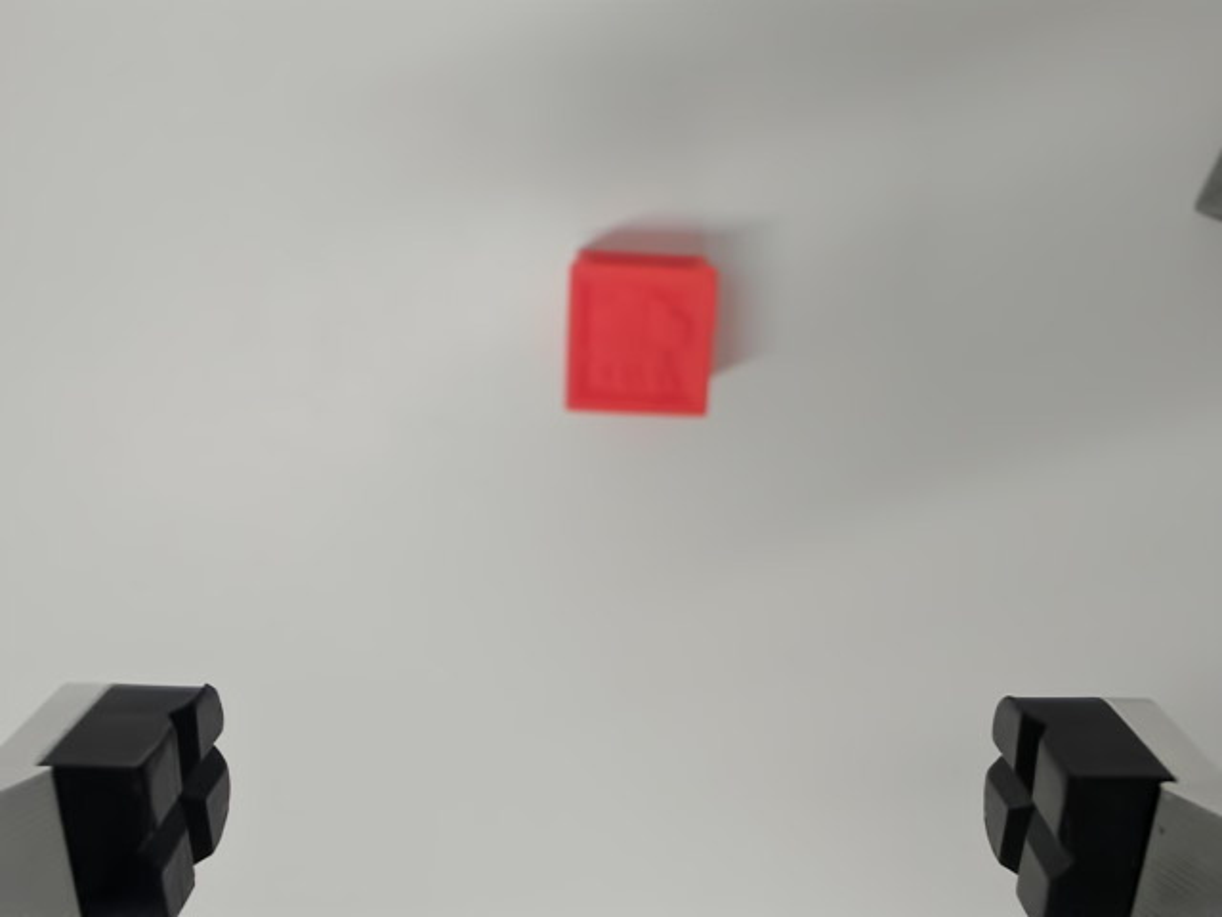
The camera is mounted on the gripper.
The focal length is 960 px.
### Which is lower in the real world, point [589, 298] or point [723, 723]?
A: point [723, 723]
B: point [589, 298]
A

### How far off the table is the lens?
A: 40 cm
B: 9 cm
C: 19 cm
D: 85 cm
A

